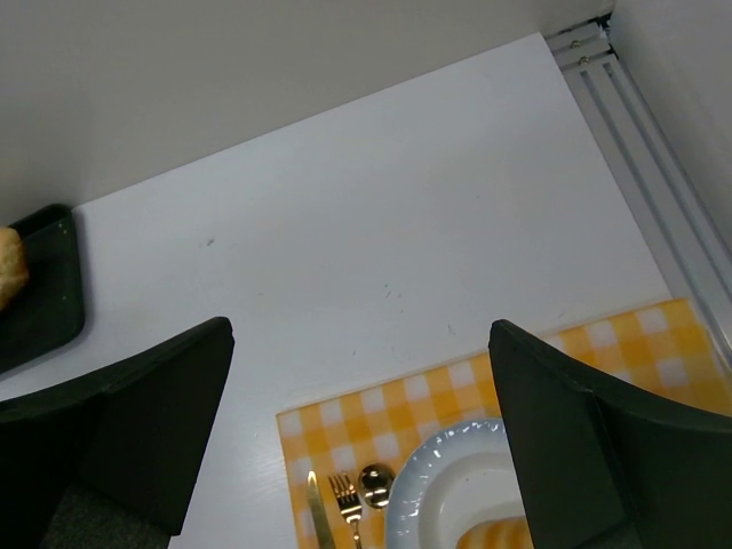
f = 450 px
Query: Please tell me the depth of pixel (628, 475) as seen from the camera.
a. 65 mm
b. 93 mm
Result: a
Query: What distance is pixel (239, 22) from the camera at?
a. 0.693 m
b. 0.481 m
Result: b
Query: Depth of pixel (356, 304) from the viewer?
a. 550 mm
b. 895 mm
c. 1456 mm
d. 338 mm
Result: a
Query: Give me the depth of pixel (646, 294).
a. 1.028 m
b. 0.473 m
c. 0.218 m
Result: b
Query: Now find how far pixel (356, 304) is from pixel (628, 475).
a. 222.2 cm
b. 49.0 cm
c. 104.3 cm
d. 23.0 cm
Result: b
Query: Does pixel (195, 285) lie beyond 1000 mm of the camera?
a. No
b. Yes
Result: a
